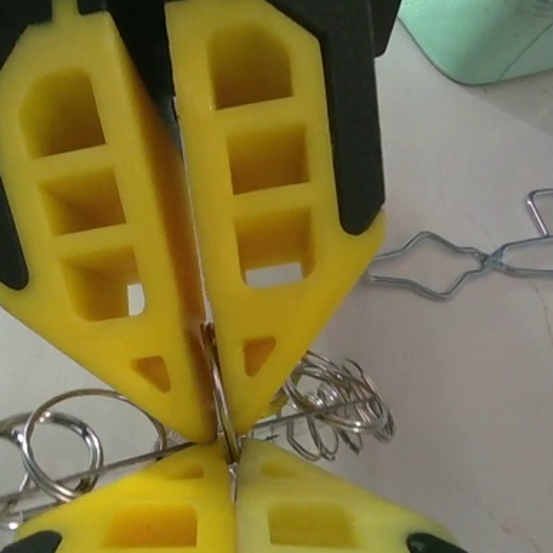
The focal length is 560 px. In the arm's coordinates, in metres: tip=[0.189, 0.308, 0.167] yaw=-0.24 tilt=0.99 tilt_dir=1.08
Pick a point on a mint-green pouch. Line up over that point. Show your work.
Mint-green pouch: at (503, 2)
Going straight down, the gripper lands at: (94, 520)
Error right in the picture ≈ 0.226 m
Error up in the picture ≈ 0.322 m
Picture right, in the arm's axes = (cos(yaw), sin(yaw)) = (cos(-0.24), sin(-0.24)) = (0.971, -0.238)
Picture up, in the arm's axes = (-sin(yaw), cos(yaw)) = (0.238, 0.971)
Move = error right × picture right + error up × picture up = 0.226 × (0.971, -0.238) + 0.322 × (0.238, 0.971) = (0.296, 0.259) m
New position = tip + move = (0.189, 0.308) + (0.296, 0.259) = (0.485, 0.567) m
Distance to move = √(0.296² + 0.259²) = 0.393 m
Lined up to begin with (within 0.02 m)? 0.393 ≥ 0.02, so no
